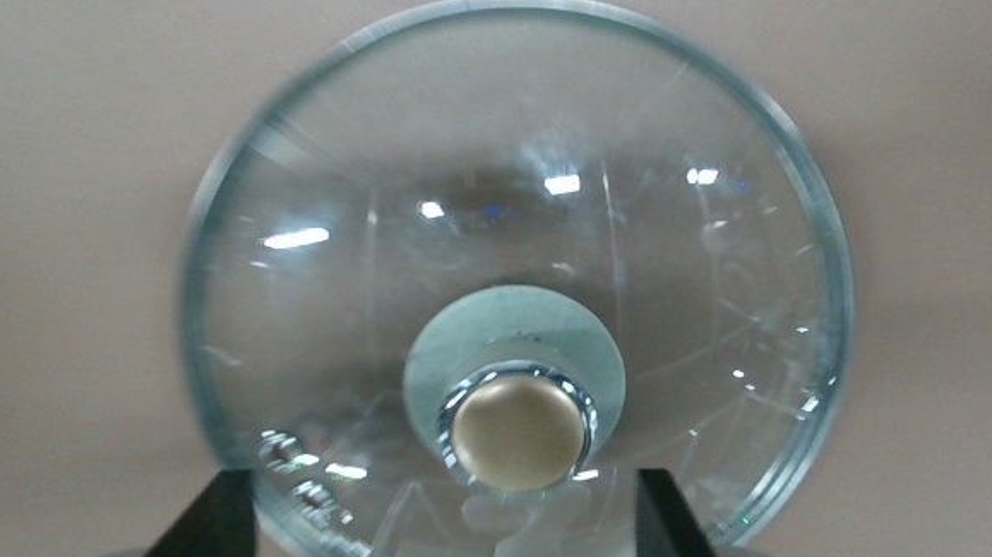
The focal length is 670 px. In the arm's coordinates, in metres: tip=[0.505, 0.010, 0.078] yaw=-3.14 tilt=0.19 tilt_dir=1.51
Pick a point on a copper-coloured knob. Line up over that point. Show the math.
Copper-coloured knob: at (521, 436)
Spot straight below the gripper: (451, 445)
Gap right in the picture ≈ 0.019 m
Gap up in the picture ≈ 0.003 m
Picture right, in the arm's axes = (cos(yaw), sin(yaw)) = (cos(-3.14), sin(-3.14)) = (-1.000, -0.002)
Picture up, in the arm's axes = (-sin(yaw), cos(yaw)) = (0.002, -1.000)
Move = gap right × picture right + gap up × picture up = 0.019 × (-1.000, -0.002) + 0.003 × (0.002, -1.000) = (-0.019, -0.003) m
Goal = tip + move = (0.505, 0.010) + (-0.019, -0.003) = (0.486, 0.007) m
Length of the move = √((-0.019)² + (-0.003)²) = 0.019 m
Lined up to begin with (within 0.02 m)? 0.019 < 0.02, so yes
